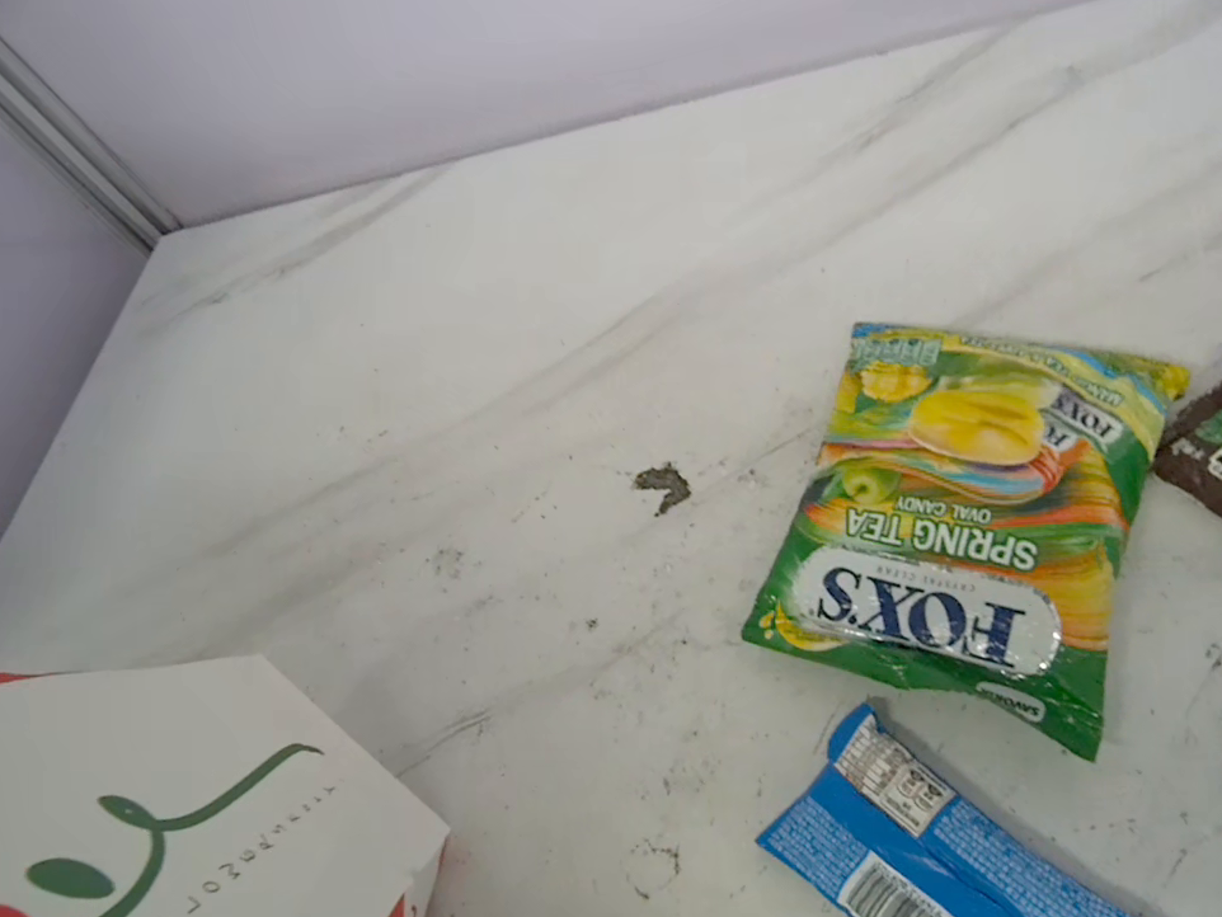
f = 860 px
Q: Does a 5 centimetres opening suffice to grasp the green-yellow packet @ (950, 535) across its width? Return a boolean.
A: False
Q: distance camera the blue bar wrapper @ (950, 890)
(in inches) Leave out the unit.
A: 11.1
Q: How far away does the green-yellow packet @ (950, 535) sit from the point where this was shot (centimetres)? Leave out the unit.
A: 31.9
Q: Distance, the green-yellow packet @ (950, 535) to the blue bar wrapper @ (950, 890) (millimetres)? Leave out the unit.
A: 118
